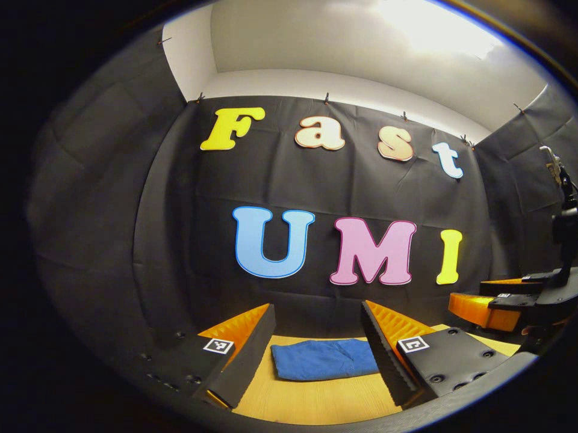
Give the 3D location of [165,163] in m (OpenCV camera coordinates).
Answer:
(-0.661, -0.316, 0.833)

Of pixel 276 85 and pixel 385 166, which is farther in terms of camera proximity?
pixel 276 85

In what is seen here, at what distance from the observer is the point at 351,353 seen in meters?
0.493

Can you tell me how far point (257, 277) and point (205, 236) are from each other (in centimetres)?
29.4

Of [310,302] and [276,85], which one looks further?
[276,85]

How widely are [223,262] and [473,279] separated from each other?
1154 mm

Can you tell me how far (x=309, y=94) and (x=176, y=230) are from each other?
3.747ft

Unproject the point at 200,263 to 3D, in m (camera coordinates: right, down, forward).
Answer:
(-0.388, 0.222, 0.747)

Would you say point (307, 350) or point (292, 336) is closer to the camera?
point (307, 350)

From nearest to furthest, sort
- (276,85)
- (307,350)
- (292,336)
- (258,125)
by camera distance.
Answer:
1. (307,350)
2. (292,336)
3. (258,125)
4. (276,85)

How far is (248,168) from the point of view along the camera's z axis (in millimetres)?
785

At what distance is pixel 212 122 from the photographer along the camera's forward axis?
87.4 centimetres

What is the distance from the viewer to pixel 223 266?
72.8cm

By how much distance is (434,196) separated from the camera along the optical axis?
64.9cm

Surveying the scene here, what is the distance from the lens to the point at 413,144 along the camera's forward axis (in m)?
0.708

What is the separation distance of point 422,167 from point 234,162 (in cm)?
84.3

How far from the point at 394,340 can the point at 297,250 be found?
0.635 m

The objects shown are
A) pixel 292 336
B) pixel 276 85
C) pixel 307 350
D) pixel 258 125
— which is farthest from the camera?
pixel 276 85

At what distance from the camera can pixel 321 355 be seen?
19.67 inches

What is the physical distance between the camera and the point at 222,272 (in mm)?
725

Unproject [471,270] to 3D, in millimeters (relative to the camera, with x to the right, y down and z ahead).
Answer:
(840, 288, 557)

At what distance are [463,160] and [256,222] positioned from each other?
1085 millimetres

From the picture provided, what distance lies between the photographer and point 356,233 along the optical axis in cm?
67.7
